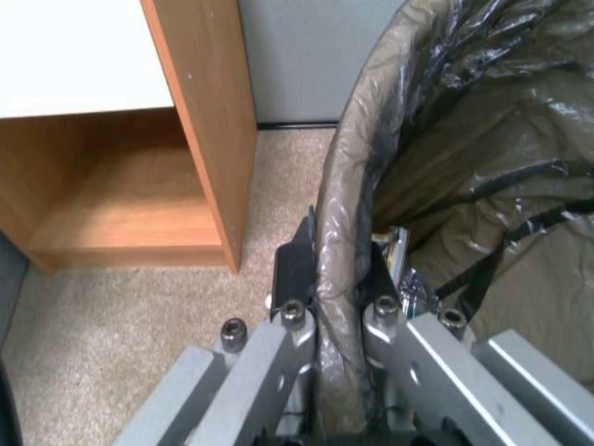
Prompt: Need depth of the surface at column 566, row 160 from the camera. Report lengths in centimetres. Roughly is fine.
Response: approx. 18 centimetres

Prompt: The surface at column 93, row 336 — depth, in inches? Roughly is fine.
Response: approx. 20 inches

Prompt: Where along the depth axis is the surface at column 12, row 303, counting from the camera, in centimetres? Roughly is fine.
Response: approx. 52 centimetres

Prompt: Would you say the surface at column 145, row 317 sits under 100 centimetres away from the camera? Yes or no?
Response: yes

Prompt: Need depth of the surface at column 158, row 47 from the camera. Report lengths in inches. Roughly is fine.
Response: approx. 11 inches

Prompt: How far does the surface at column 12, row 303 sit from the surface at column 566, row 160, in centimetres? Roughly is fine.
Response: approx. 75 centimetres

